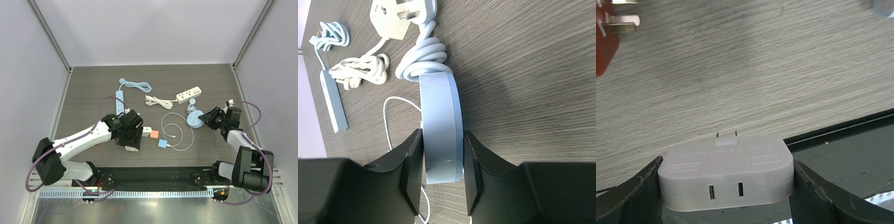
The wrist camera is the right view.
point [860, 5] depth (from camera): 204 mm
farther one between point [775, 152] and point [844, 76]: point [844, 76]
point [599, 63] or the white plug at [725, 172] farther away: point [599, 63]
point [683, 184] distance to camera: 112 mm
range to point [787, 150]: 135 mm
true distance the white plug at [725, 172] to point [790, 165]: 30 mm
point [790, 165] distance from lens: 122 mm
